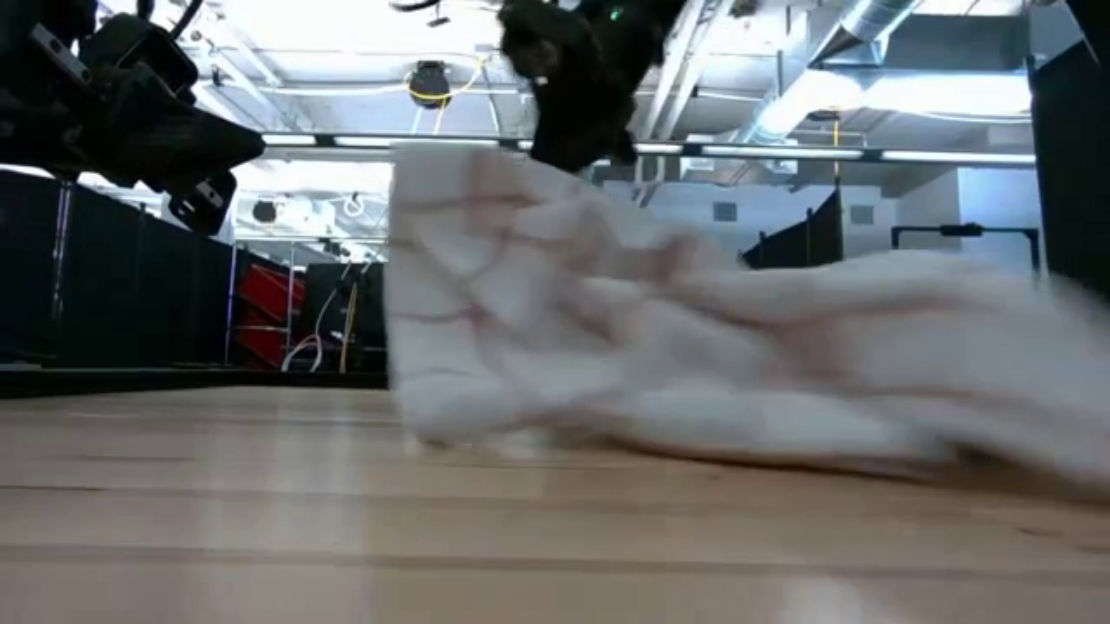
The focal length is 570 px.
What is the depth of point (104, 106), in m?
0.337
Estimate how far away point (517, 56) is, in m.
0.439
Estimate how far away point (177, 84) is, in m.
0.411
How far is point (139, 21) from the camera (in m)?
0.379
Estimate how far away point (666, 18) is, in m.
0.401
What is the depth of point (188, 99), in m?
0.431
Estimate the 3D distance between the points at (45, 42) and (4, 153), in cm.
11.2
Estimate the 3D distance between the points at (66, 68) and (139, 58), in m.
0.073
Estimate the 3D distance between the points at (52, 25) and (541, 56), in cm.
29.5
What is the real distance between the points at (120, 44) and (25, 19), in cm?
9.2
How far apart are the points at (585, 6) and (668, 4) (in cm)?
5.9
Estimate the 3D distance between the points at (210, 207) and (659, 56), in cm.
36.7
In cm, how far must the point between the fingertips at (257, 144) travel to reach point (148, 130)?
6.4
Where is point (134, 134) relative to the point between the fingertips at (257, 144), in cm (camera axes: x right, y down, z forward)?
-6.3, 0.1, -2.3
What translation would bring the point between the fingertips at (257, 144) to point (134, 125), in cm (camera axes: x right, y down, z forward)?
-6.5, -0.6, -2.1
